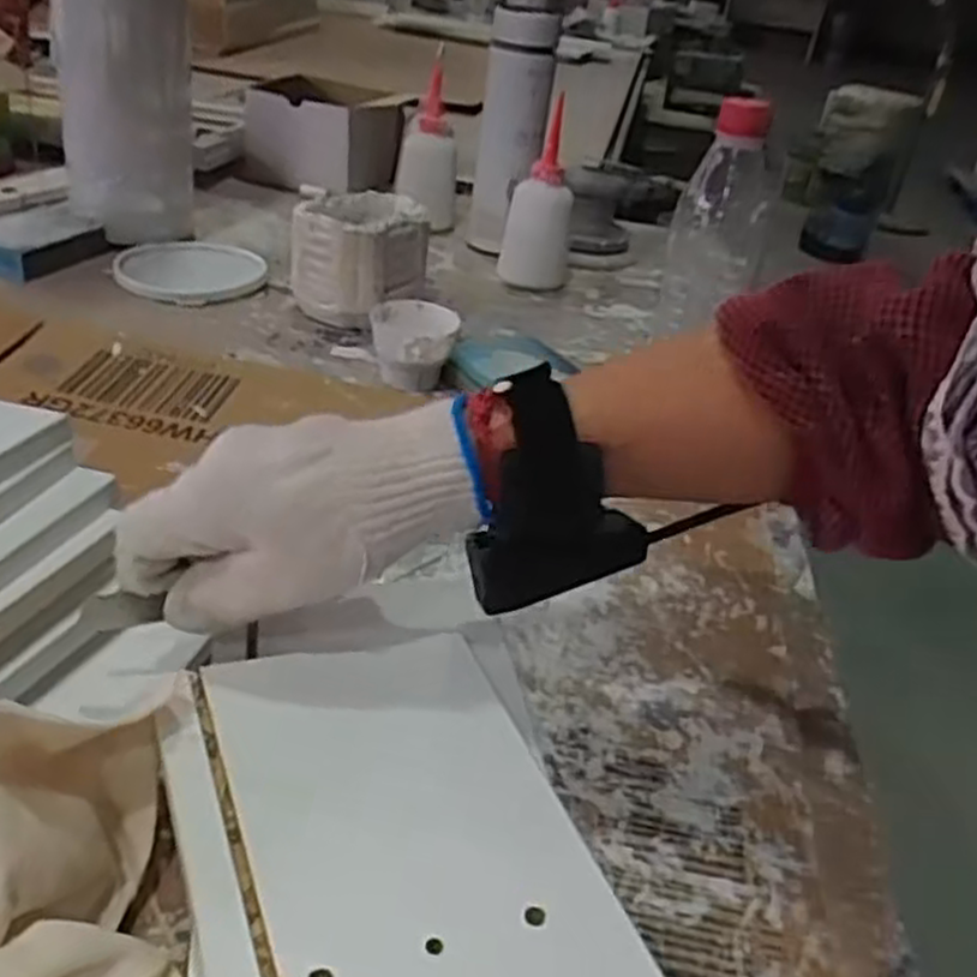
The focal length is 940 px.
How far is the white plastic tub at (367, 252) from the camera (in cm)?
77.8
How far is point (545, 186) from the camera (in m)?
0.84
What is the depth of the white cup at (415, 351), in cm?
69.0
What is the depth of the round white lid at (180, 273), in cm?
81.9
